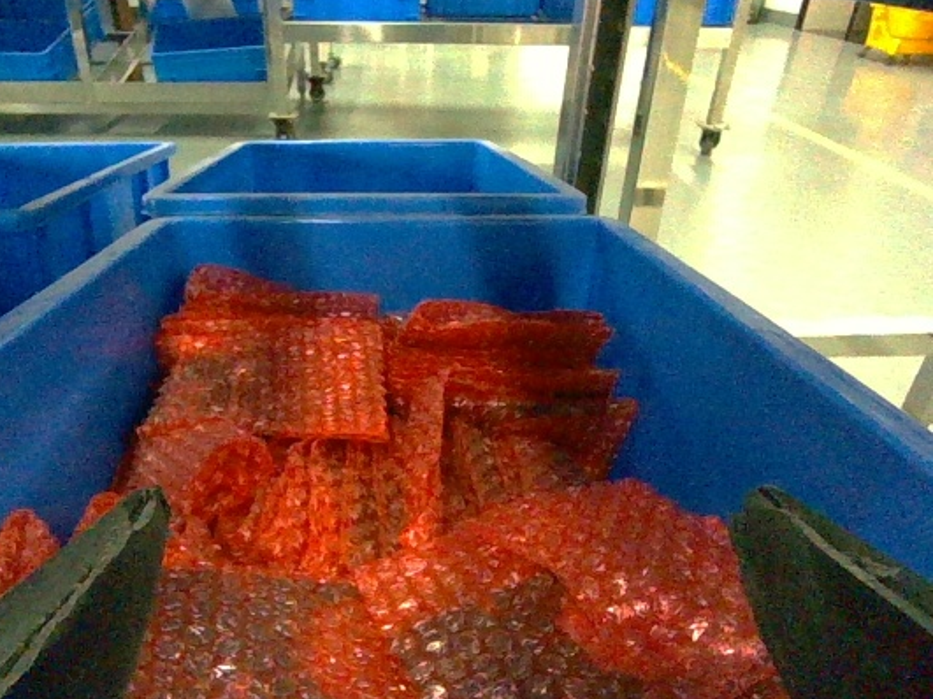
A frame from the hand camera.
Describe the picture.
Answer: Open gripper jaws are over a blue bin containing red bubble-wrap packages, with more blue bins, metal frames on casters and a shiny pale floor behind.
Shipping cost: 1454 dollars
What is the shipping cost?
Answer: The shipping cost is 1454 dollars.
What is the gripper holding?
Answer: The gripper does not appear to be holding anything; its jaws are apart.
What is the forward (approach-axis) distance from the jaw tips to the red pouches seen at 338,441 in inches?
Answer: 9
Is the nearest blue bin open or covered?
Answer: Open at the top
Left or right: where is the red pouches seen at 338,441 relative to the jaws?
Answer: left
